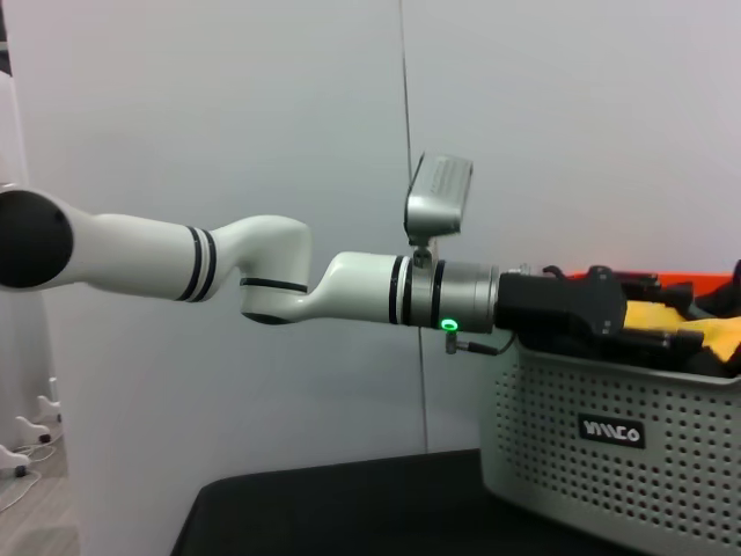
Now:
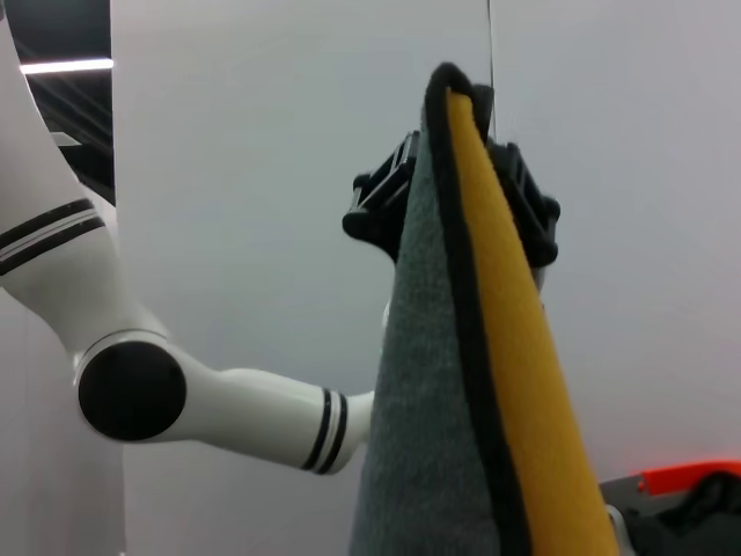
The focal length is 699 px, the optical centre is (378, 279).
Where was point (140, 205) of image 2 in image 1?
[31, 36]
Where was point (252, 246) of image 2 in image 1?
[155, 79]
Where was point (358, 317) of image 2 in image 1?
[267, 152]
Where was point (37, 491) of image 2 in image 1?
out of view
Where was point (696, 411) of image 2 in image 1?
[568, 228]
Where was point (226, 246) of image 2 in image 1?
[127, 79]
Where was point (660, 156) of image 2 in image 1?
out of view
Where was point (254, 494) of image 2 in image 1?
[177, 320]
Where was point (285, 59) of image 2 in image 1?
out of view
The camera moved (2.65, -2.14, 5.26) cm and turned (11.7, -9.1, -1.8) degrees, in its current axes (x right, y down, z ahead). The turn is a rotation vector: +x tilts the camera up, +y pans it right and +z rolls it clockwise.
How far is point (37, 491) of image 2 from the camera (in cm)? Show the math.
Same point in image 1: out of view, so can't triangulate
Estimated depth ≈ 268.2 cm
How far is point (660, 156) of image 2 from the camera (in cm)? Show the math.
Same point in image 1: out of view, so can't triangulate
Estimated depth ≈ 72.9 cm
